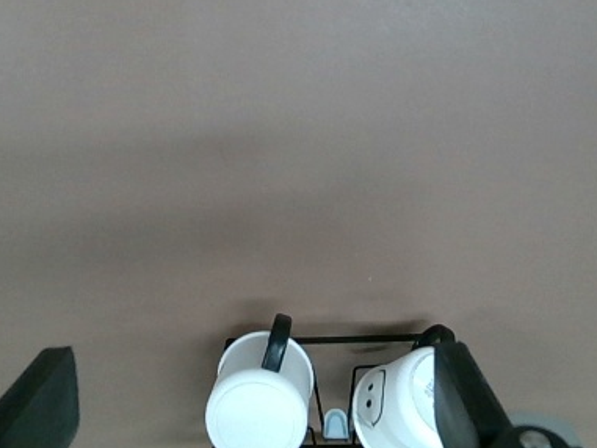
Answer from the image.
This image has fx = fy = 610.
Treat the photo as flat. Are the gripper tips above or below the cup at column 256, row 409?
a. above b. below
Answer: a. above
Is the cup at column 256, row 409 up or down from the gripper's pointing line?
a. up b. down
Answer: b. down
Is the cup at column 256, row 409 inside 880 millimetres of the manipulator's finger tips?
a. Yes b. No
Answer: a. Yes
